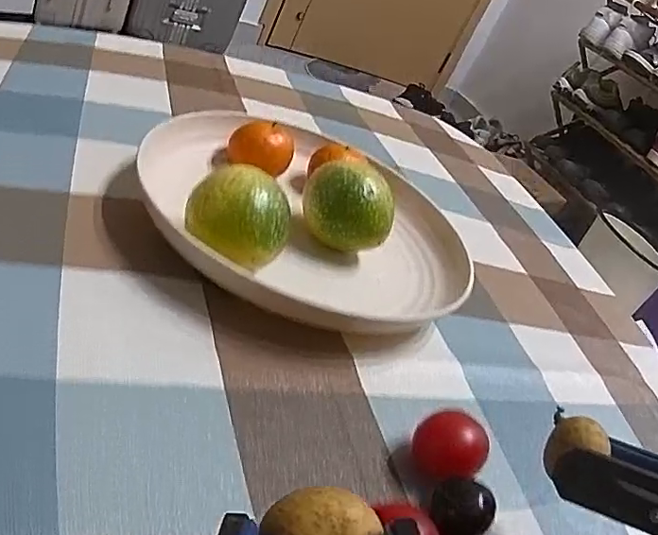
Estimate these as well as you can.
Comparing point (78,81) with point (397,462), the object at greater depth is point (78,81).
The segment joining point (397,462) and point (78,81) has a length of 14.2in.
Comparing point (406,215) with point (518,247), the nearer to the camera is point (406,215).
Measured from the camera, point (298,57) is 95.1in away.
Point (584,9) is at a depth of 81.9in.
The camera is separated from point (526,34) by 93.5in.
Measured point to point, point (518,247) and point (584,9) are 83.8in apart.
